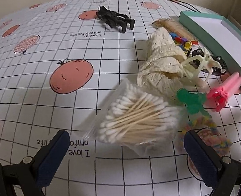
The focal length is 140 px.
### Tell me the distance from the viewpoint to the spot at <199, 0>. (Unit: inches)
I'd say 16.6 inches.

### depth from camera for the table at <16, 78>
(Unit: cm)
Depth: 18.8 centimeters.

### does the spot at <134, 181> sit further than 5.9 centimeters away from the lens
Yes.

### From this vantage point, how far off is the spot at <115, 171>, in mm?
Depth: 125 millimeters.

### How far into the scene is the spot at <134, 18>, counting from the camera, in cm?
Close to 29.3 centimeters.

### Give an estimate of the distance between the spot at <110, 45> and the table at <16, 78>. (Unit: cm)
Just about 18.2 centimeters.

